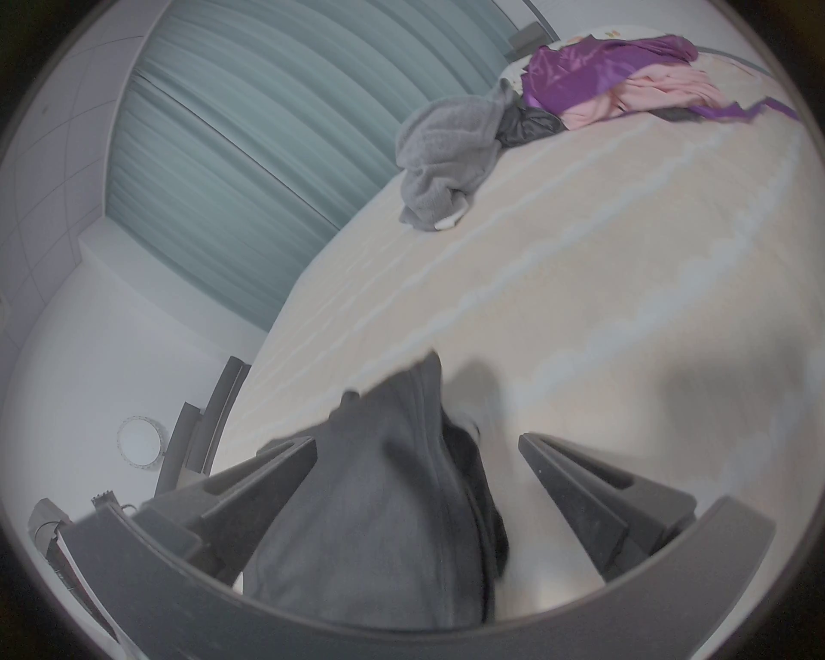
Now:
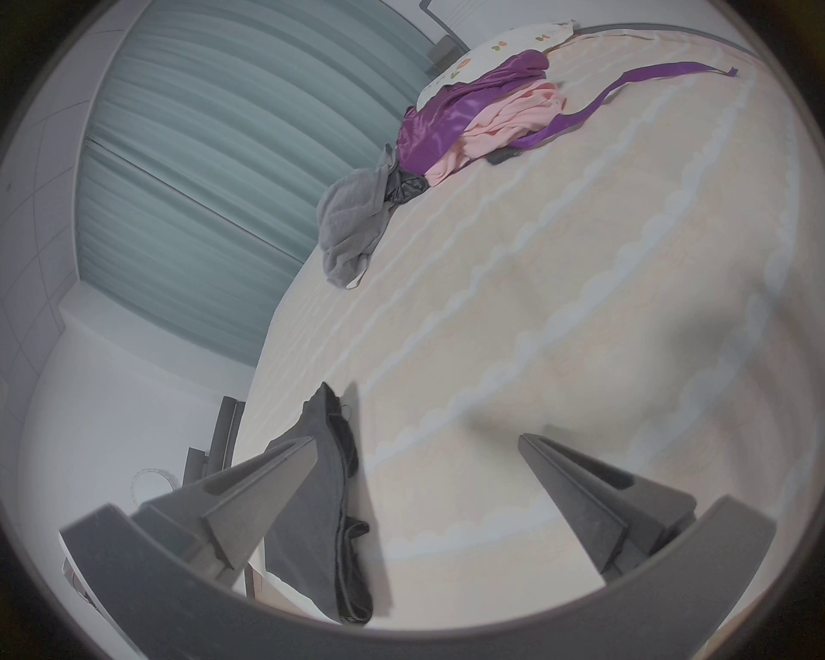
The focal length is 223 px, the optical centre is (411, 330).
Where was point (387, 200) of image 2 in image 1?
[497, 138]
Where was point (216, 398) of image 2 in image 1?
[222, 357]
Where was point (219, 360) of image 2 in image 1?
[233, 318]
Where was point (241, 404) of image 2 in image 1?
[247, 367]
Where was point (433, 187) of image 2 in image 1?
[573, 130]
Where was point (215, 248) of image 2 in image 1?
[250, 199]
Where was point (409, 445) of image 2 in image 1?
hidden
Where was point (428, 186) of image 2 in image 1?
[564, 128]
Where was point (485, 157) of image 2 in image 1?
[653, 112]
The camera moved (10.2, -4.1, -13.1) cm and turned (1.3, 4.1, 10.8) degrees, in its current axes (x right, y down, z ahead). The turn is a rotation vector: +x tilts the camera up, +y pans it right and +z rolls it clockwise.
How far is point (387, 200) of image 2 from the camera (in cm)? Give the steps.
Match in image 1: (497, 138)
Lens distortion: too large to triangulate
Depth: about 40.0 cm
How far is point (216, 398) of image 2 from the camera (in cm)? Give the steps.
Match in image 1: (222, 357)
Lens distortion: too large to triangulate
Depth: about 190.8 cm
